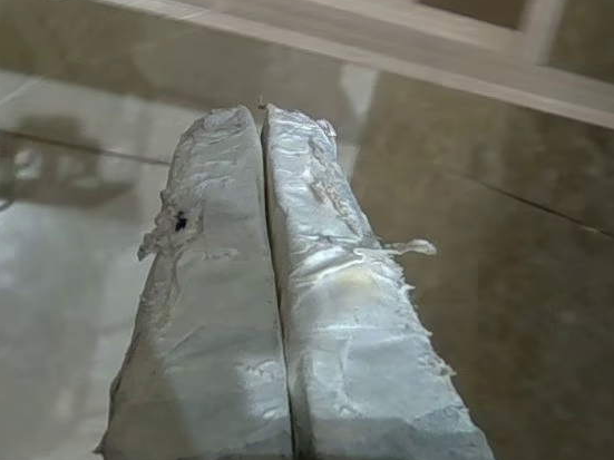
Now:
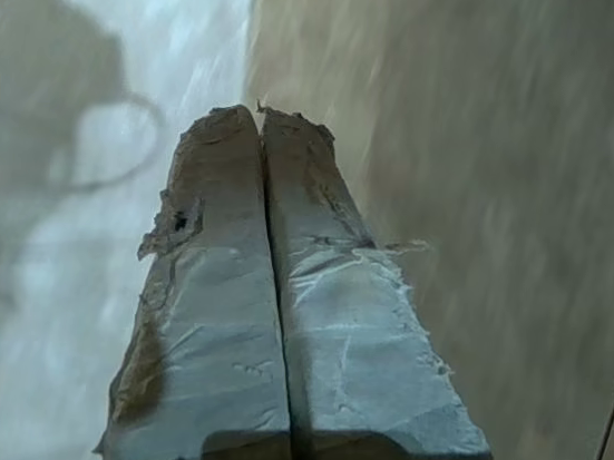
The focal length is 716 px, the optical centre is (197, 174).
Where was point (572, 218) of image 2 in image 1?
out of view
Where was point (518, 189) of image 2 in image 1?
out of view
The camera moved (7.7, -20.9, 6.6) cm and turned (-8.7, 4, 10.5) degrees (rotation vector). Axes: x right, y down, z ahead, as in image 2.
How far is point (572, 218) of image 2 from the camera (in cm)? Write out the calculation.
In image 1: out of view, so can't triangulate
Depth ≈ 32.8 cm
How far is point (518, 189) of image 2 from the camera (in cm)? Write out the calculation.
In image 1: out of view, so can't triangulate
Depth ≈ 35.6 cm
